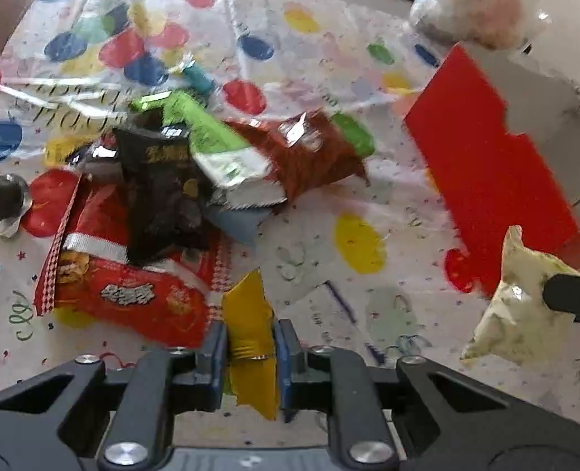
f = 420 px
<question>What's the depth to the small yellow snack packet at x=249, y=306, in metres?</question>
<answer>approximately 0.137 metres</answer>
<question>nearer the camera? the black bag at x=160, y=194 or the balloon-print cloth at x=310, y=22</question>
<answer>the black bag</answer>
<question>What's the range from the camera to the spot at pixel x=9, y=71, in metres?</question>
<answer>approximately 0.276 metres</answer>
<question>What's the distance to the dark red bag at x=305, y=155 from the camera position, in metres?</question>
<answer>approximately 0.270 metres</answer>
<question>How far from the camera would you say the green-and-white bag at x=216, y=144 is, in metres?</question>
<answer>approximately 0.254 metres</answer>
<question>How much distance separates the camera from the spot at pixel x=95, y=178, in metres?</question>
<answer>approximately 0.222 metres</answer>
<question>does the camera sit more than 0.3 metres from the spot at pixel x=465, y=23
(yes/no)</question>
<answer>yes</answer>
